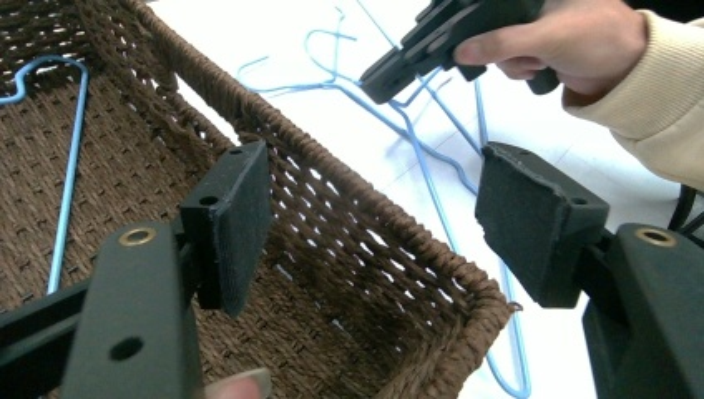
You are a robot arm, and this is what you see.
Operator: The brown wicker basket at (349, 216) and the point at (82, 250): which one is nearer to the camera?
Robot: brown wicker basket at (349, 216)
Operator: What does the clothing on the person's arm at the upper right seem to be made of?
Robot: Knitted fabric
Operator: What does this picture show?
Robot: A gripper's jaws are on either side of the edge of a brown woven basket, with blue wire hangers on a white surface and a person's hand holding a black device nearby.
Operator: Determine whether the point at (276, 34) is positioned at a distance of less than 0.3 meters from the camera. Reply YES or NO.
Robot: NO
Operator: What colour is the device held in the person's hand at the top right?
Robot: The device is black.
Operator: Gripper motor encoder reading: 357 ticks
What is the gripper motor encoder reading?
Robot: The gripper motor encoder reads 357 ticks.
